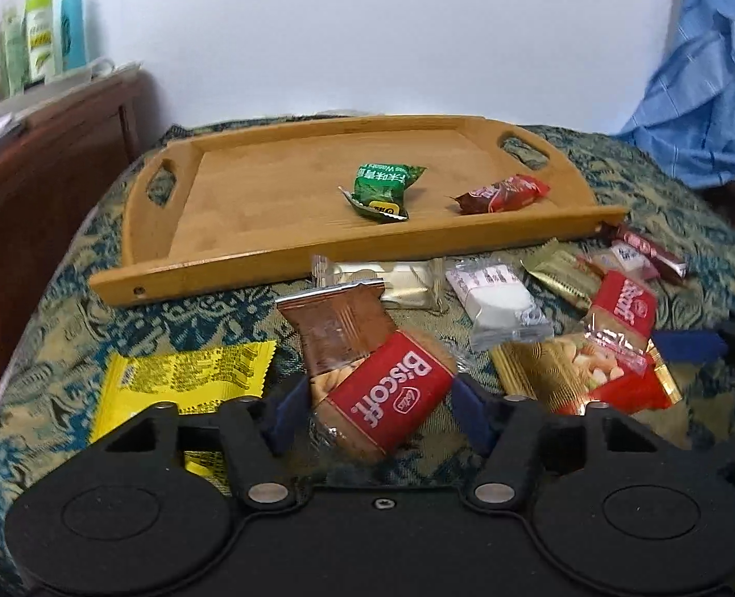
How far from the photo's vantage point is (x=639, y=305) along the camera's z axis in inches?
6.08

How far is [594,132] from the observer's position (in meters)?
0.646

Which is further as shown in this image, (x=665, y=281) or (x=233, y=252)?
(x=665, y=281)

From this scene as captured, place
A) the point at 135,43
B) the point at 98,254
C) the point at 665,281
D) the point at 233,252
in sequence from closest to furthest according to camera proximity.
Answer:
the point at 233,252, the point at 665,281, the point at 98,254, the point at 135,43

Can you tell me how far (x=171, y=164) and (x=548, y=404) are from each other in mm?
343

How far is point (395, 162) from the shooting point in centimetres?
33.7

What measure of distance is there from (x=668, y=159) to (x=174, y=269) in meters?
0.816

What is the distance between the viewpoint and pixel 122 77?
0.402 m

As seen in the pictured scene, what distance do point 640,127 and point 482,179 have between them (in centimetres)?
57.6

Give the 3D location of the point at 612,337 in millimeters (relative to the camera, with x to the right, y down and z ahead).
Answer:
(107, 18, 144)

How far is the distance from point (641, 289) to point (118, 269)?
0.930 ft

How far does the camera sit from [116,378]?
154mm

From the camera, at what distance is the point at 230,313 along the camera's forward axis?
20.1cm

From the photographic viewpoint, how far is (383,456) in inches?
5.57

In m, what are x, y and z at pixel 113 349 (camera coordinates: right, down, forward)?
(-0.144, 0.030, 0.184)

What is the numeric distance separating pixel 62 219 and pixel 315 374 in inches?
13.68

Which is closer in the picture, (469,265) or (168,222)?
(469,265)

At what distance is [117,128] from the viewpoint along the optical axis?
40.6 centimetres

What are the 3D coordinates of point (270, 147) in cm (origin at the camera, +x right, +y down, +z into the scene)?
(-10.2, -15.6, 37.2)

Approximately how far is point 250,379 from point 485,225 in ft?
0.523

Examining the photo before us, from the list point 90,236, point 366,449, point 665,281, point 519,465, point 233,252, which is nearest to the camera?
point 519,465

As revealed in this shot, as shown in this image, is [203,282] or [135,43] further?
[135,43]

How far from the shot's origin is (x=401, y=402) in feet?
0.486
